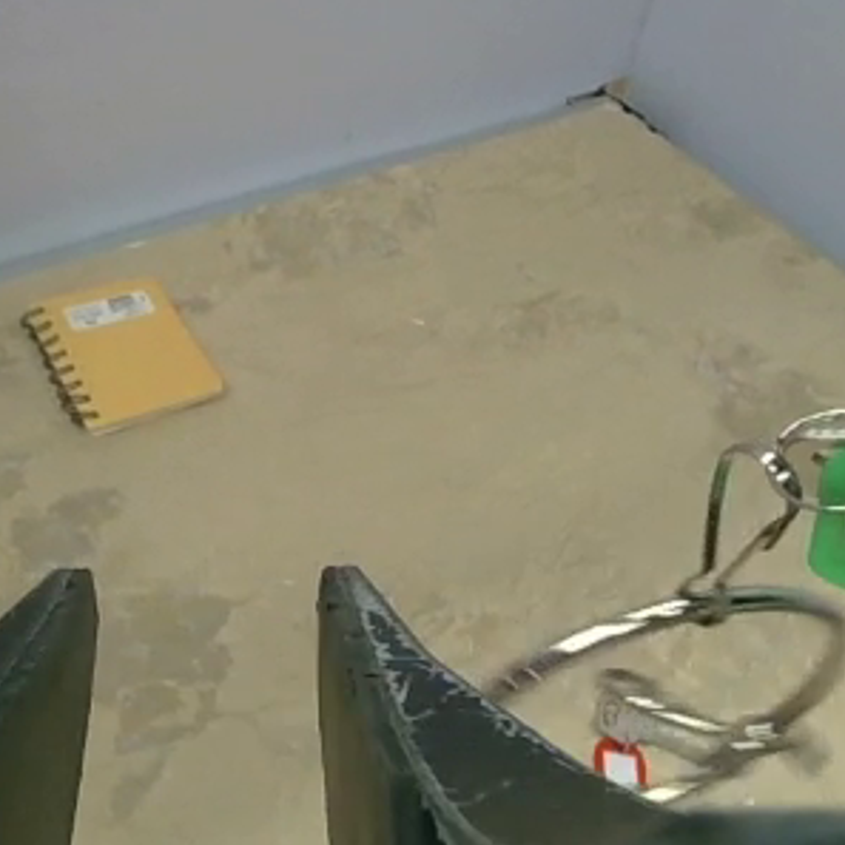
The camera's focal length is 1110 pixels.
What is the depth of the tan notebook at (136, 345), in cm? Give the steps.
True span ≈ 8.4 cm
Edges: (54, 385), (182, 323)
Span in the image = √((182 - 54)² + (385 - 323)²) = 142 px
Depth = focal length × true span / span in the image = 1110 × 8.4 / 142 = 65.7 cm
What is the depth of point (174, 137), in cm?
71.8
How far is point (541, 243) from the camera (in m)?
0.734
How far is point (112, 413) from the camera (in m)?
0.593
